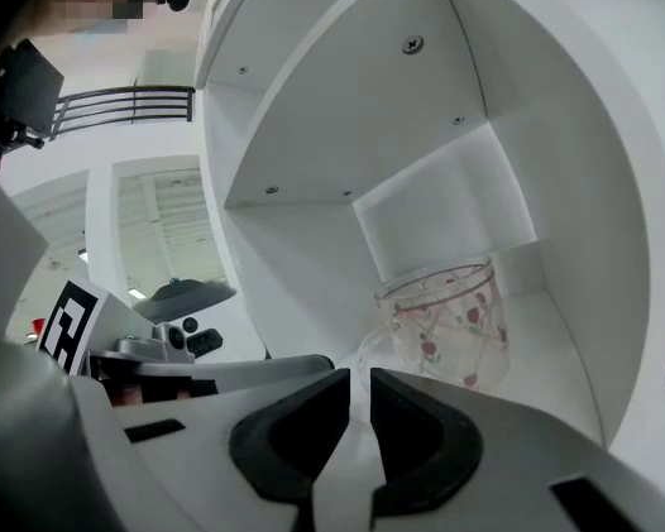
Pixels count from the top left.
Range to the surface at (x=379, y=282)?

The estimated depth of the surface at (x=379, y=282) from the camera is 34.9cm.

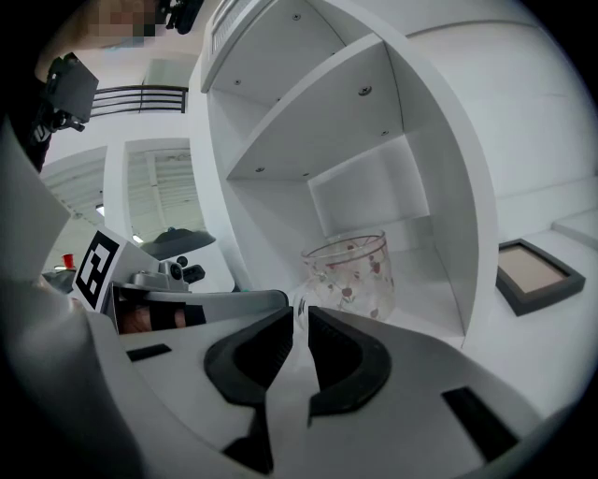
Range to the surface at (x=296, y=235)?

The estimated depth of the surface at (x=296, y=235) from the camera is 31.1cm.

